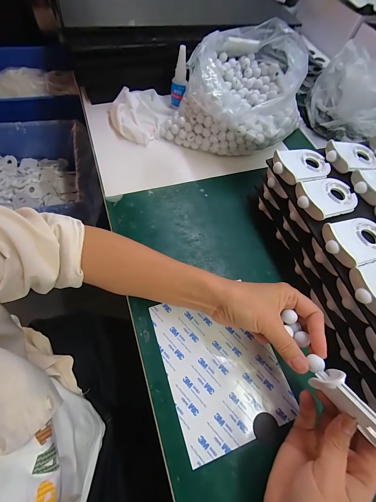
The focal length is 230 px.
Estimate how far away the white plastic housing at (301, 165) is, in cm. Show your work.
Edge pixels: (273, 168), (330, 166)
Real span ≈ 8.4 cm
Span in pixels = √((330 - 273)² + (168 - 166)²) = 57 px
Distance = focal length · real span / span in pixels = 230 · 8.4 / 57 = 33.9 cm
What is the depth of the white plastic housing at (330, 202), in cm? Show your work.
Edge pixels: (297, 199), (358, 199)
Real span ≈ 8.1 cm
Span in pixels = 358 - 297 = 61 px
Distance = focal length · real span / span in pixels = 230 · 8.1 / 61 = 30.5 cm
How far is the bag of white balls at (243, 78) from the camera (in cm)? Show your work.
Edge pixels: (160, 127), (298, 126)
Real span ≈ 26.1 cm
Span in pixels = √((298 - 160)² + (127 - 126)²) = 138 px
Distance = focal length · real span / span in pixels = 230 · 26.1 / 138 = 43.5 cm
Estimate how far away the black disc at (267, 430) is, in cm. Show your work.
Edge pixels: (265, 412), (265, 443)
Real span ≈ 3.5 cm
Span in pixels = 443 - 412 = 31 px
Distance = focal length · real span / span in pixels = 230 · 3.5 / 31 = 26.0 cm
